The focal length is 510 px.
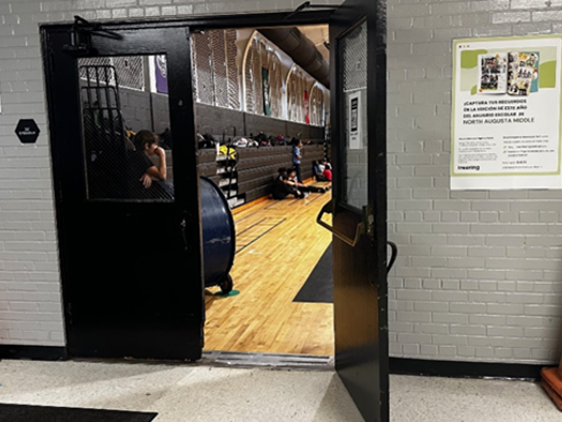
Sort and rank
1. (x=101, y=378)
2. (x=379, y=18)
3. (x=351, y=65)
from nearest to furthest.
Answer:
(x=379, y=18)
(x=351, y=65)
(x=101, y=378)

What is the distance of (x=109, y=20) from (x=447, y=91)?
2072 millimetres

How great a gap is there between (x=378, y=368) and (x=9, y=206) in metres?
2.62

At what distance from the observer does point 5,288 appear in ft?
11.5

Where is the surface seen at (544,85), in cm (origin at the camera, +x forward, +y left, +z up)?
(279, -144, 69)

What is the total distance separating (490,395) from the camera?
286 cm

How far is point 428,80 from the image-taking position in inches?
114

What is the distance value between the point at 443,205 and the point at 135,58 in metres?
2.34

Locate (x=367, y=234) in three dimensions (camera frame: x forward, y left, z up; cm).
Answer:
(227, -38, -10)

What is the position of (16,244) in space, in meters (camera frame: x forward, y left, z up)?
(3.46, 1.76, -0.22)

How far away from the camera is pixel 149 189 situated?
3.30m

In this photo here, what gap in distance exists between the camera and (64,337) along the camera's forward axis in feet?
11.4

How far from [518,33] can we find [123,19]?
7.53 feet

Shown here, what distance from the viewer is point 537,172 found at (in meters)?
2.86

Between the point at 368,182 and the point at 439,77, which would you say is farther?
the point at 439,77

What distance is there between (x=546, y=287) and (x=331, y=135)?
5.01ft

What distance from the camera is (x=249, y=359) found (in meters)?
3.42

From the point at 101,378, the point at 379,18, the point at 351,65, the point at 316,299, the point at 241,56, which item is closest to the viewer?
the point at 379,18

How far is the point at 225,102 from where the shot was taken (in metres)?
10.3

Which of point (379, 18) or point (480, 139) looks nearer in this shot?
point (379, 18)

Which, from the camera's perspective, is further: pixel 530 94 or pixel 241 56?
pixel 241 56

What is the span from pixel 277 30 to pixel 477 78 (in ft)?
25.1

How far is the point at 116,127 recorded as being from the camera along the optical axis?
10.8 ft
